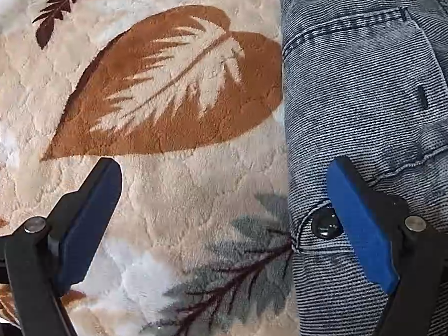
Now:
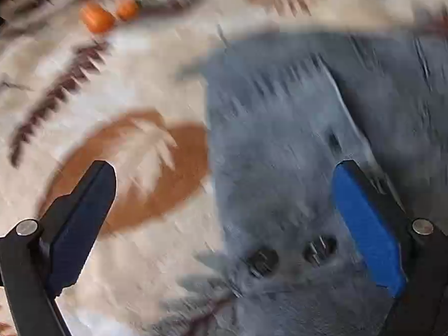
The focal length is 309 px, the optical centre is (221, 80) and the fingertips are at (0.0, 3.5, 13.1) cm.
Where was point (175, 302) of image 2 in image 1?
[225, 245]
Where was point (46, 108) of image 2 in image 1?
out of view
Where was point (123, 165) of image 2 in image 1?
[179, 66]
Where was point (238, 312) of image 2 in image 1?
[290, 266]
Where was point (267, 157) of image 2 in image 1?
[347, 98]
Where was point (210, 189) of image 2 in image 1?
[280, 119]
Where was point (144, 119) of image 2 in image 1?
[207, 18]
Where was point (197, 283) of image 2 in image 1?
[254, 228]
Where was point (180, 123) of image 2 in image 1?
[249, 32]
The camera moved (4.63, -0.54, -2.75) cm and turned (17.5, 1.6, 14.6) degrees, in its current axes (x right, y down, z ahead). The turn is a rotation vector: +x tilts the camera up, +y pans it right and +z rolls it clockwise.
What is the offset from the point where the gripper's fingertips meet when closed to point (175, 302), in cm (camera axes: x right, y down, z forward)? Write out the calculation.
In image 1: (225, 245)
Lens distortion: too large to triangulate
Depth ~ 12.8 cm
Right of the camera ~ -2.4 cm
Down from the camera ~ 11.4 cm
Offset = (right, down, depth) - fingertips = (-2.4, 11.4, 12.8) - (0.0, 3.5, 13.1) = (-2.4, 7.9, -0.3) cm
If I closed now, would that point be between the fingertips? no
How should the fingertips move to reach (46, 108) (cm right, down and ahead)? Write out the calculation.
In image 1: out of view, so can't triangulate
Depth ~ 28.2 cm
Right of the camera ~ -18.2 cm
Down from the camera ~ 3.0 cm
Offset = (right, down, depth) - fingertips = (-18.2, 3.0, 28.2) - (0.0, 3.5, 13.1) = (-18.2, -0.5, 15.1) cm
If I closed now, would that point be between the fingertips? no
